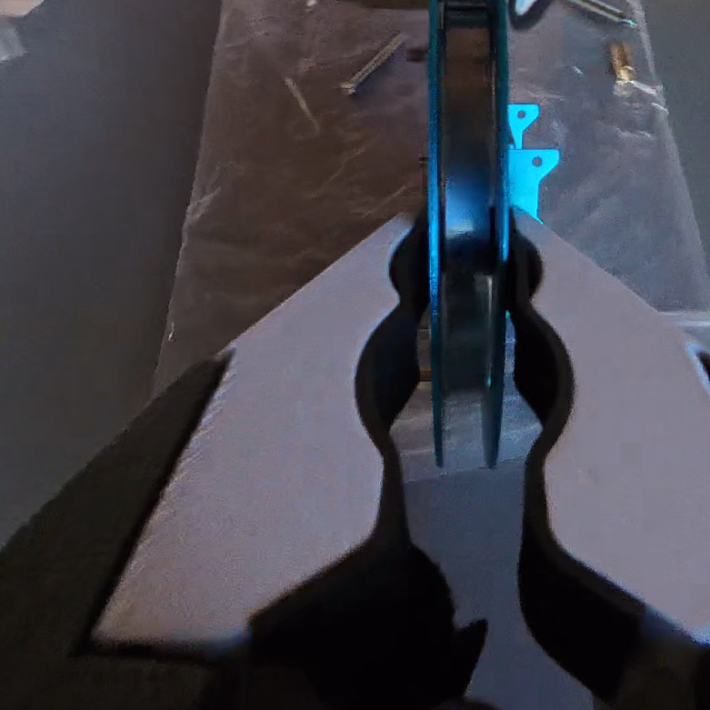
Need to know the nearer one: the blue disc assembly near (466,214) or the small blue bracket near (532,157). the blue disc assembly
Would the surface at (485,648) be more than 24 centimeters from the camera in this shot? nope
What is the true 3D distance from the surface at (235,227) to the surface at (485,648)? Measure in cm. It's about 16.2 centimeters.
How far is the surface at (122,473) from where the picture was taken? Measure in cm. Estimated at 8.5 centimeters.
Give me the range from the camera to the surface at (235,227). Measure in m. I'd say 0.269 meters.
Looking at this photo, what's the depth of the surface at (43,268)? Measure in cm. Close to 28.4 centimeters.
